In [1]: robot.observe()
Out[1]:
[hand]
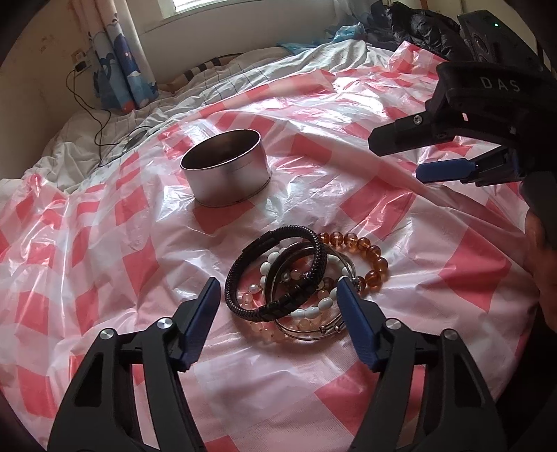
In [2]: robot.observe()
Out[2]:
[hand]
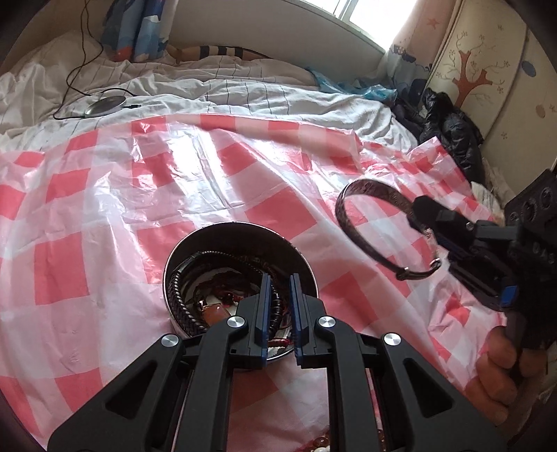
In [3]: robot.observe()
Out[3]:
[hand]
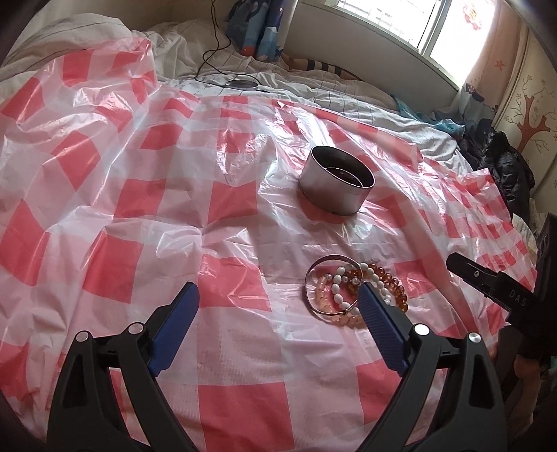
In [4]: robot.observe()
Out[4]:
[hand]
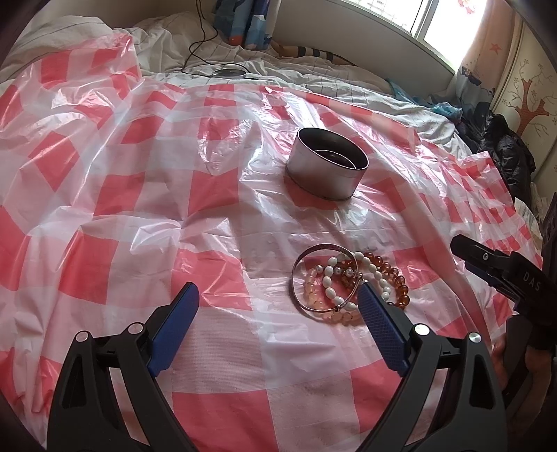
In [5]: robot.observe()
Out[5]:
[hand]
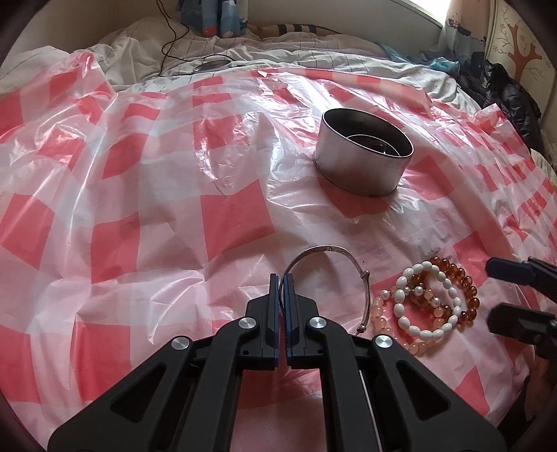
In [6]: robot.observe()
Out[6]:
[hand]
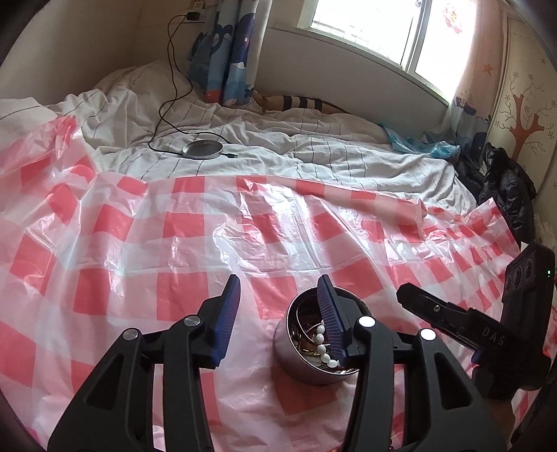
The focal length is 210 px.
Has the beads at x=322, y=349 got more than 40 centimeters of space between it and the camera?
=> No
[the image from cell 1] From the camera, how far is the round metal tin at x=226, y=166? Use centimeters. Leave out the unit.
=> 19.4
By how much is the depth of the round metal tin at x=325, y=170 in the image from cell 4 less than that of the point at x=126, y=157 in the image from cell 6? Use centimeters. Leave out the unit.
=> 16.7
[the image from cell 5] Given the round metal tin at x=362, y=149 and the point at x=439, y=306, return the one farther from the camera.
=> round metal tin at x=362, y=149
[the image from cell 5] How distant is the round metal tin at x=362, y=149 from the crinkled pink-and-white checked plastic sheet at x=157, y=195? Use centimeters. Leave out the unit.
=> 17.4
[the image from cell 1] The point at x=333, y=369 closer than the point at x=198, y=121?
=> Yes
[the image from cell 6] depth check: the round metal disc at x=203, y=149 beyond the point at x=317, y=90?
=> No
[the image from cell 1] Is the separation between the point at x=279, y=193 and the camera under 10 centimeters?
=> No
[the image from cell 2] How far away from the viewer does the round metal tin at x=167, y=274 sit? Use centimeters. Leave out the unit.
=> 10.8
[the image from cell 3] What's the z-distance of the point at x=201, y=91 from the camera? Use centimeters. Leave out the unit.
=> 44.3
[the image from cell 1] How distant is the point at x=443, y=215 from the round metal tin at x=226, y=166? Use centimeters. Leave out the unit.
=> 20.0
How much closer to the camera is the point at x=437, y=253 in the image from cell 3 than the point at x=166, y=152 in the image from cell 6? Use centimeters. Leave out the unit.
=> 22.2
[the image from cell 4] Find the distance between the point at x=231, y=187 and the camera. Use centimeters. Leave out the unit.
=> 21.3
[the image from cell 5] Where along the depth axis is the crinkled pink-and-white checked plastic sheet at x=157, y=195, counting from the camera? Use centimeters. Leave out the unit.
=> 16.0
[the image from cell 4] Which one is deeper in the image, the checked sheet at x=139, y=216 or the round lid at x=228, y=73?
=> round lid
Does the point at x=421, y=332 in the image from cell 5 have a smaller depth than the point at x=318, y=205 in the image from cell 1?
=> Yes
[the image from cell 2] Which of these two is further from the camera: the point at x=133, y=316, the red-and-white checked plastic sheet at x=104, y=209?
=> red-and-white checked plastic sheet at x=104, y=209
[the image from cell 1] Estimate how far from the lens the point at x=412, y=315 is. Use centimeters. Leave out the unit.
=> 10.8
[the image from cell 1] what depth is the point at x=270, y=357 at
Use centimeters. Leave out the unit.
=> 11.5
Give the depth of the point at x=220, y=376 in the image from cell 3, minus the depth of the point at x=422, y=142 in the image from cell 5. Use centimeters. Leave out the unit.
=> -10.9
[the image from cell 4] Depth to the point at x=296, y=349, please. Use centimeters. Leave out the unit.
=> 12.2
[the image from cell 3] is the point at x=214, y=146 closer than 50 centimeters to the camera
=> Yes
